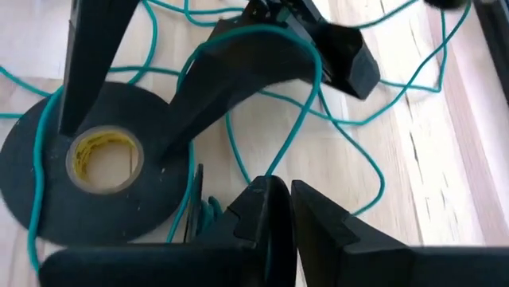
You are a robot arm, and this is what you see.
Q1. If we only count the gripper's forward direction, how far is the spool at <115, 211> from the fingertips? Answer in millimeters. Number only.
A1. 9

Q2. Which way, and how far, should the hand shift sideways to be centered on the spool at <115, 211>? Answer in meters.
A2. left: 0.079

